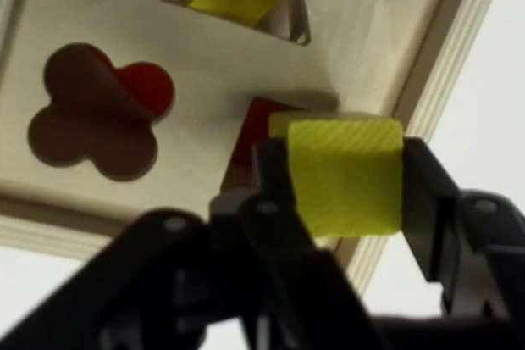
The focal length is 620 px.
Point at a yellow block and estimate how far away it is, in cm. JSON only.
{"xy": [345, 153], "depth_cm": 16.3}
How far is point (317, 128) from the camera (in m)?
0.165
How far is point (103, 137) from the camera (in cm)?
18.7
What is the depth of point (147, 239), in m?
0.115
